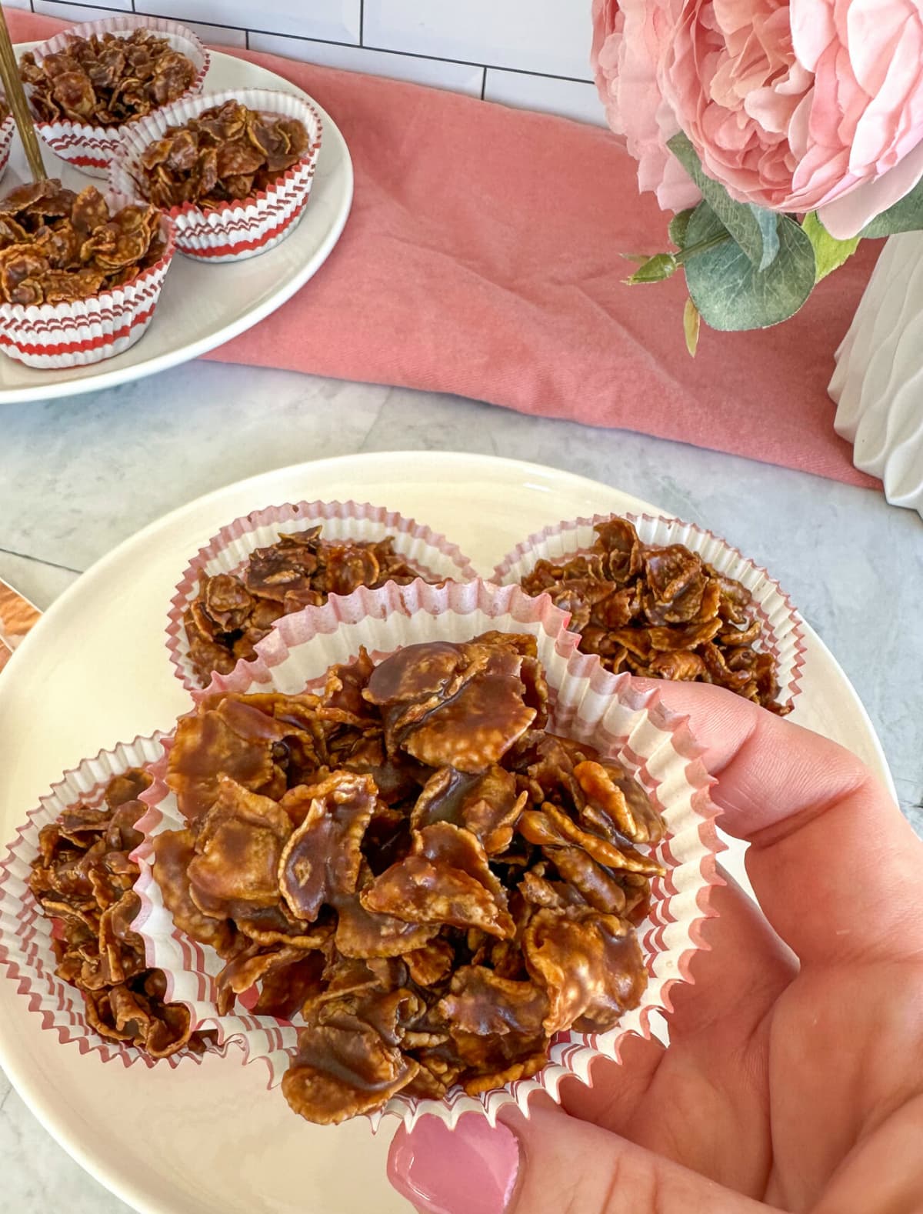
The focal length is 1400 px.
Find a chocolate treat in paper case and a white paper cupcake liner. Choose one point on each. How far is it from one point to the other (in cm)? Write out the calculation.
Chocolate treat in paper case: at (408, 869), depth ≈ 14.7 cm
White paper cupcake liner: at (574, 715), depth ≈ 18.3 cm
Difference across the image ≈ 2.4 cm
Depth difference = 18.3 − 14.7 = 3.6 cm
Distance = √(difference across the image² + depth difference²) = √(2.4² + 3.6²) = 4.3 cm
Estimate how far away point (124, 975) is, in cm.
18.8
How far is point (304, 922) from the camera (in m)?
0.152
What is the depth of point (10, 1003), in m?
0.200
